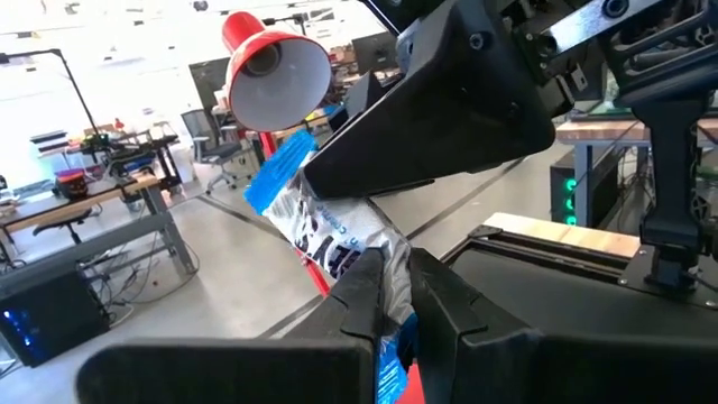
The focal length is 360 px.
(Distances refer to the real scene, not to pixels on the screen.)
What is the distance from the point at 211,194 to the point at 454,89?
555.1 cm

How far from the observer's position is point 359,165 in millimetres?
113

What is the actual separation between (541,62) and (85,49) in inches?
211.06

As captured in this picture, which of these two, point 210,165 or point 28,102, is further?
point 210,165

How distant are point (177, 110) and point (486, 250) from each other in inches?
194.45

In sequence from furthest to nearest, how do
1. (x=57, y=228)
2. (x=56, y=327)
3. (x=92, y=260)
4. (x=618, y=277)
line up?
1. (x=57, y=228)
2. (x=92, y=260)
3. (x=56, y=327)
4. (x=618, y=277)

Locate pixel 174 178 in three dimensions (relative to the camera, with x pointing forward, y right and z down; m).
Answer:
(4.786, -2.476, -0.342)

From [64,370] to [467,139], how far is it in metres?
3.02

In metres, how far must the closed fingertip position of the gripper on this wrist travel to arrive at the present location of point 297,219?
0.03

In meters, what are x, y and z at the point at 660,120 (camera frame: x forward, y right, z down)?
(0.435, 0.362, -0.102)

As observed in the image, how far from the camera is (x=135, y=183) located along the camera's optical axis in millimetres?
2699

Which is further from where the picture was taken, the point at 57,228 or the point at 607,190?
the point at 57,228

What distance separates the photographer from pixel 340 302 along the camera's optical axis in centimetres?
7.1

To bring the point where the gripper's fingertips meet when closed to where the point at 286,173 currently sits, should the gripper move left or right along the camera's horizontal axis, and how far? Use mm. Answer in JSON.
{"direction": "left", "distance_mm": 34}

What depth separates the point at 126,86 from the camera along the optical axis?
435.2 cm

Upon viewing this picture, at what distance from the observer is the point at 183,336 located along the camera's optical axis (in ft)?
7.56

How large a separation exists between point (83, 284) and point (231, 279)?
971 mm

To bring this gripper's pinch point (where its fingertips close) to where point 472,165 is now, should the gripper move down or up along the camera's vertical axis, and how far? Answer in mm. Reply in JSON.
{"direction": "up", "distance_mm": 32}

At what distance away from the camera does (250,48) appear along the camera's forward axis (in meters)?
0.35

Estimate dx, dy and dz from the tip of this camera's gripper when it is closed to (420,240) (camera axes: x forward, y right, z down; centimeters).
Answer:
(273.0, 44.8, 26.1)

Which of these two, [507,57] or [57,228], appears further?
[57,228]

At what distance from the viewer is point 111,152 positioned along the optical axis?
3.15 meters

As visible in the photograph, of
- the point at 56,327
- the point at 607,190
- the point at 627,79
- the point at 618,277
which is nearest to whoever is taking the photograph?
the point at 627,79

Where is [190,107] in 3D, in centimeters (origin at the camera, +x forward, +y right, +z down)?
(484.1, -229.5, -130.8)

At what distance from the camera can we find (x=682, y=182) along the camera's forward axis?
18.64 inches

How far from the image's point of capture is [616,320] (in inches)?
22.28

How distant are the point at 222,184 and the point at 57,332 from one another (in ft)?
10.81
